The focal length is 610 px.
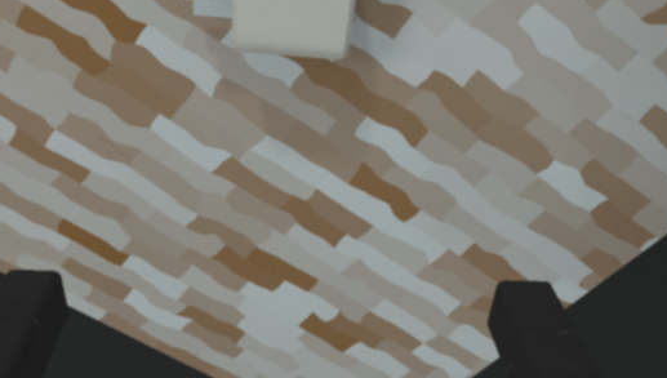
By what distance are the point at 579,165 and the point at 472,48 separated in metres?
0.084

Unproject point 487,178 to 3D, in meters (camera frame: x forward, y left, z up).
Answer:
(0.303, -0.074, 0.006)

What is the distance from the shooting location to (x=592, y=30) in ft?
0.864

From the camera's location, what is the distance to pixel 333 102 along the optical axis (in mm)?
277

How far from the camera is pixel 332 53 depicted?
218mm

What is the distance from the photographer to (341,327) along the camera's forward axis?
35.7cm

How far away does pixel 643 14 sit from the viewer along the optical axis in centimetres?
26.1

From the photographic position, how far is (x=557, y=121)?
287 millimetres

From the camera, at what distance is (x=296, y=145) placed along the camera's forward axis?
288mm

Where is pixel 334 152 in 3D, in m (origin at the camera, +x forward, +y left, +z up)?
(0.292, 0.000, 0.018)

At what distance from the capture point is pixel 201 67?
0.866 feet

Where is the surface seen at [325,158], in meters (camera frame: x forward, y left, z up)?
(0.293, 0.004, 0.015)

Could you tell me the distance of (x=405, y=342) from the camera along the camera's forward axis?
14.39 inches
